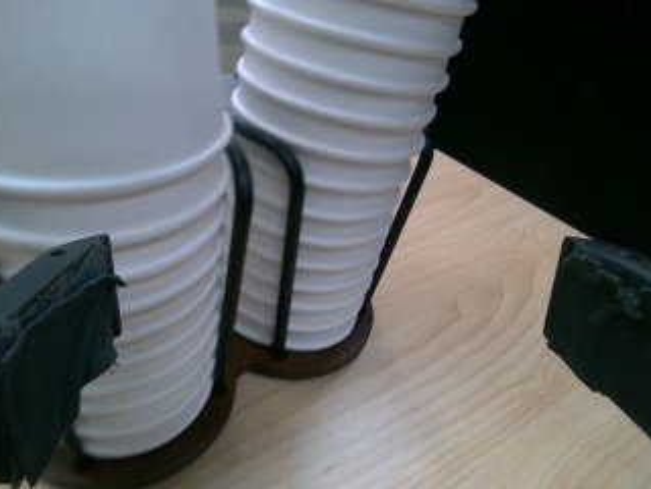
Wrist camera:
What's the distance to the point at <495, 145> from the camera position (cm)? Depth: 115.4 cm.
Distance from camera: which is greater, the point at <462, 113> or the point at <580, 322>? I think the point at <462, 113>.
Tell me: the point at <261, 82> or the point at <27, 82>, which is nearer the camera? The point at <27, 82>, it seems.
Find the depth of the point at <206, 192>. (in cm) I'd say 12.9 cm.
In this picture, how far from the camera is the point at <84, 241> (cm)? It's 8.8 cm away.
